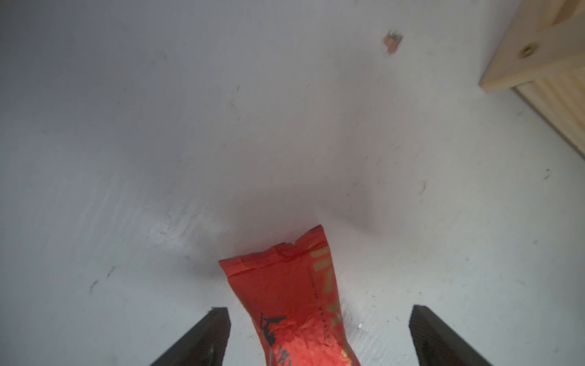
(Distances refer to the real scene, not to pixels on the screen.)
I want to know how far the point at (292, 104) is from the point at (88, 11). 0.090m
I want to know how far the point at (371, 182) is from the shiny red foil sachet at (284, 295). 0.078m
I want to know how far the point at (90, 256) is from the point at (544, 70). 0.237m
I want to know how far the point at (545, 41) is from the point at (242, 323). 0.216m
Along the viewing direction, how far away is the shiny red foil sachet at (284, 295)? 0.108m
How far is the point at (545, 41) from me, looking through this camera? 0.101m
